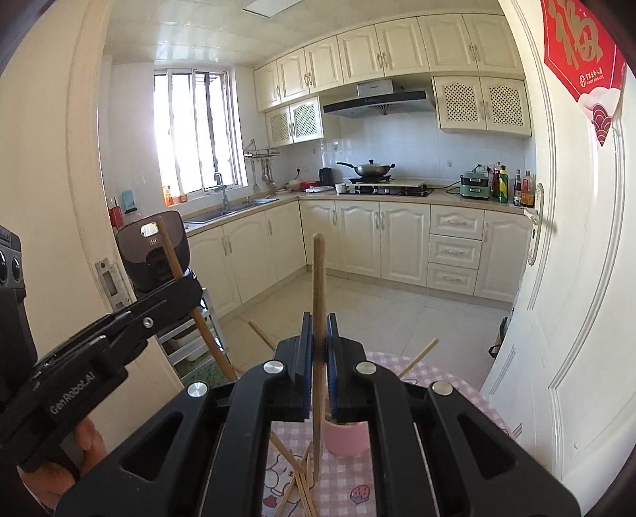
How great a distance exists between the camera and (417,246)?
1742mm

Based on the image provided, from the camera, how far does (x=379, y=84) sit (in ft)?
5.110

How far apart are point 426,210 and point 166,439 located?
70.75 inches

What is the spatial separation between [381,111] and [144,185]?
6.800 ft

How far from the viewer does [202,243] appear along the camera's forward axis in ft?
4.982

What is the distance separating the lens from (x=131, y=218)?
1.434 m

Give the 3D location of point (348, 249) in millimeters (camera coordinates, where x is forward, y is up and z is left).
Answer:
(2146, 82, -273)

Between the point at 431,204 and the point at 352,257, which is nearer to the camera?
the point at 431,204

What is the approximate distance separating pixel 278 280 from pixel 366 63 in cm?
204.6

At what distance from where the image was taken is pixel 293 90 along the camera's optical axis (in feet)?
6.458

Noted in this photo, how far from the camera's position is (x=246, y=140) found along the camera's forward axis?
7.516ft

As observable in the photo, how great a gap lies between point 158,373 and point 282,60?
105.88 inches

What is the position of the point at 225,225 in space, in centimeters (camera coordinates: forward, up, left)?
(165.4, 23.8, 65.1)

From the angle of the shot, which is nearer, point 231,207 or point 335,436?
point 335,436

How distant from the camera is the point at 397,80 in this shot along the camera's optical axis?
1.495 metres

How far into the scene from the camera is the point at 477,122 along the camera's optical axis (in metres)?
1.303

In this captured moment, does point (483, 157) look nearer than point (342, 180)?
Yes

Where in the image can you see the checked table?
(349,477)
